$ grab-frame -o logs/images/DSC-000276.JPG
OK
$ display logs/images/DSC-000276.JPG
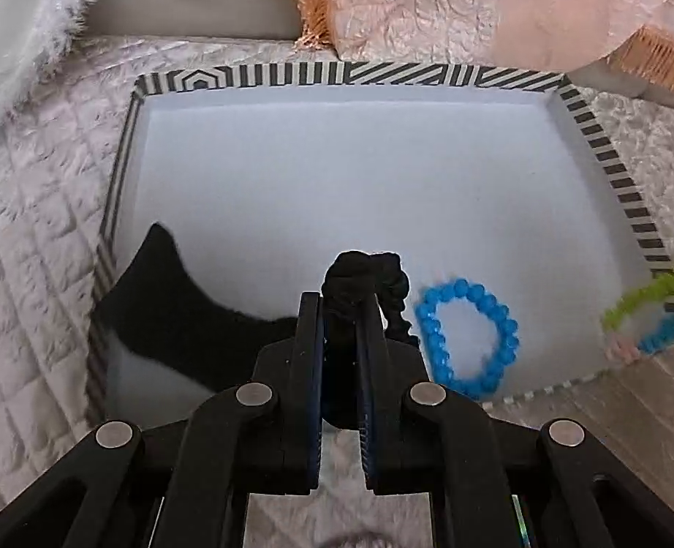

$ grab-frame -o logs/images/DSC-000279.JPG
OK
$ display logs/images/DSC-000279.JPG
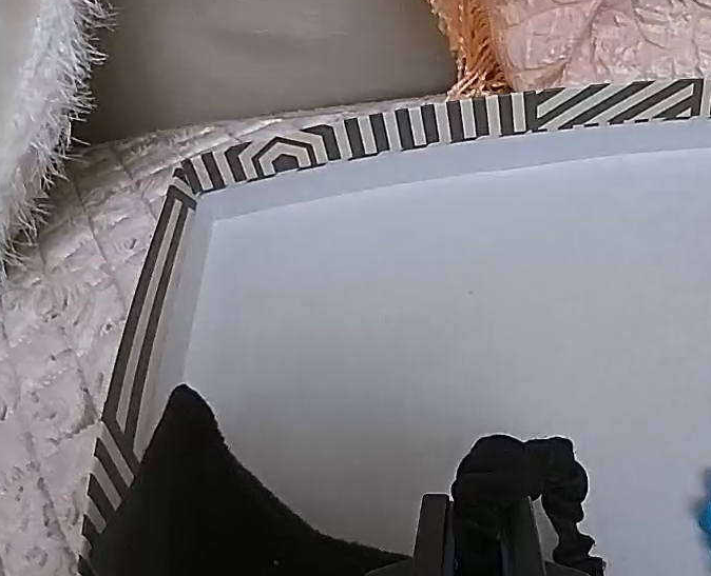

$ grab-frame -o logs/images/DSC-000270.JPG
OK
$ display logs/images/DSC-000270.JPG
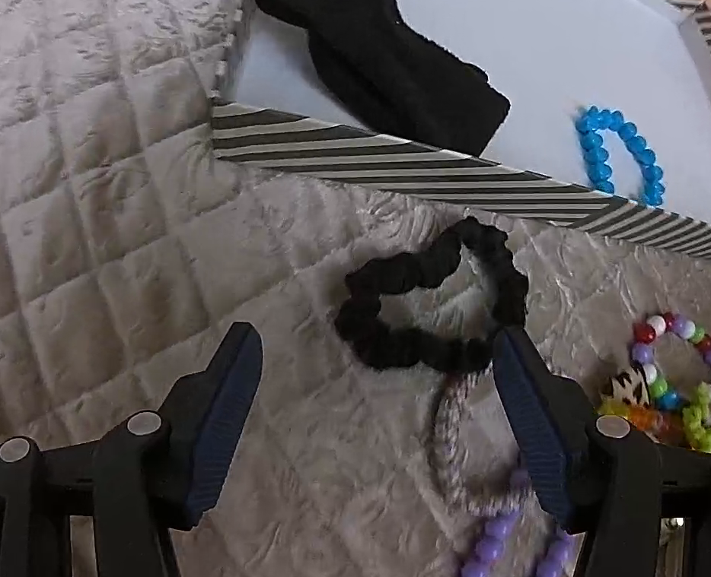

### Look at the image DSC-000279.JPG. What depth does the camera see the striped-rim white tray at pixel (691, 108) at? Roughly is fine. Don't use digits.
nine inches

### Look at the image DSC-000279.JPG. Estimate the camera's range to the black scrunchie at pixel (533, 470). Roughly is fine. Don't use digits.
five inches

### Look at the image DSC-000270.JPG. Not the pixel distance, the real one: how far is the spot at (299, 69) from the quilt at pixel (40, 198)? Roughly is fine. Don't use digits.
four inches

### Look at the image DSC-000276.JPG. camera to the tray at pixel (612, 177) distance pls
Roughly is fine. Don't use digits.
eleven inches

